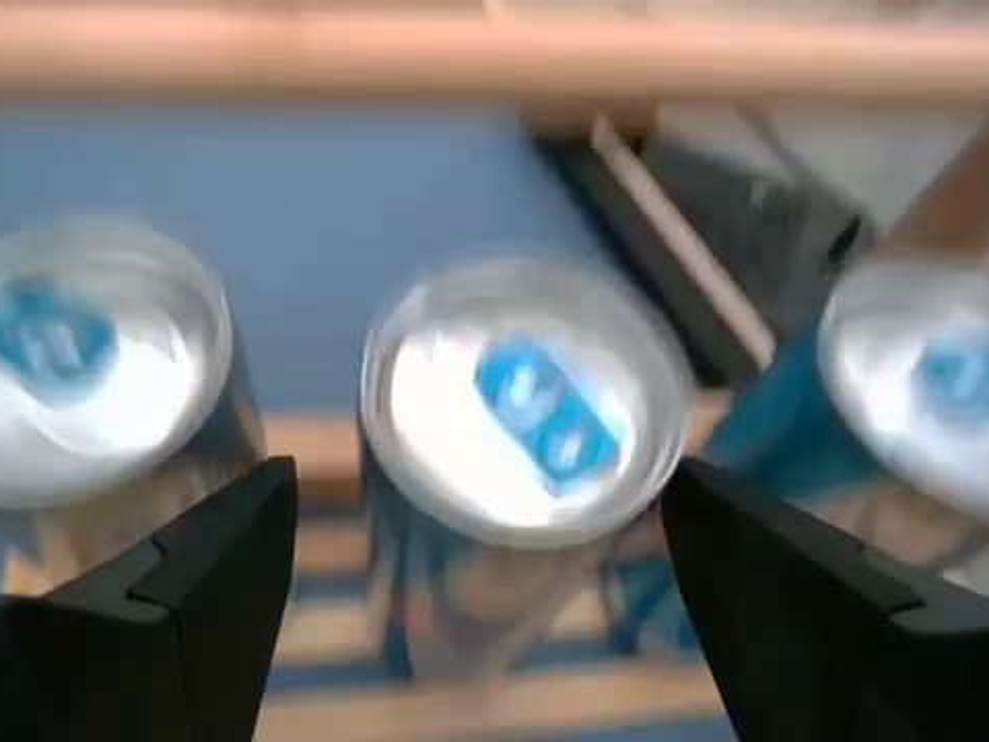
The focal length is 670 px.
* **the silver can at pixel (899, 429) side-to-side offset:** Right by 6.6 centimetres
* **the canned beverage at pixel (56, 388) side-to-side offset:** Left by 6.6 centimetres
